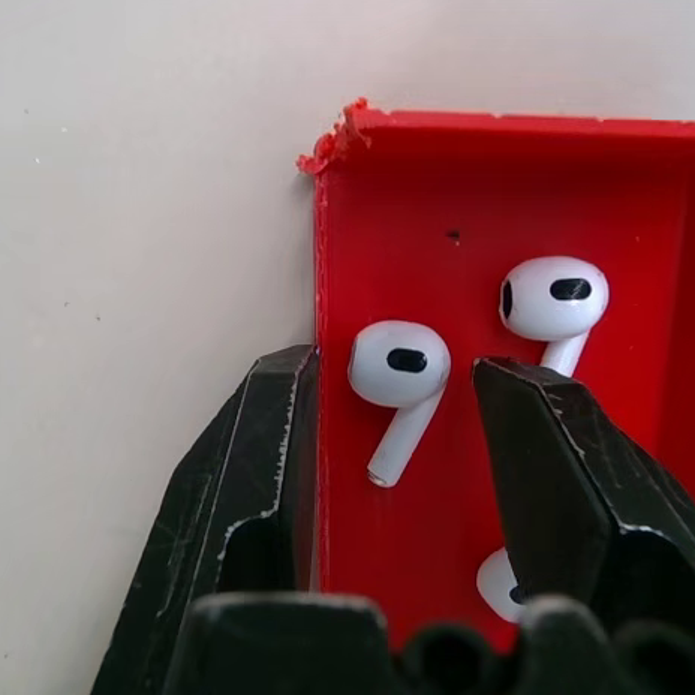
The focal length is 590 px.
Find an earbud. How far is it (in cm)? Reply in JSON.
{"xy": [399, 369], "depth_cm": 9.9}
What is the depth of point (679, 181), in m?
0.109
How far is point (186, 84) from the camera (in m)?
0.098
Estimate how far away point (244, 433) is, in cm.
7.1
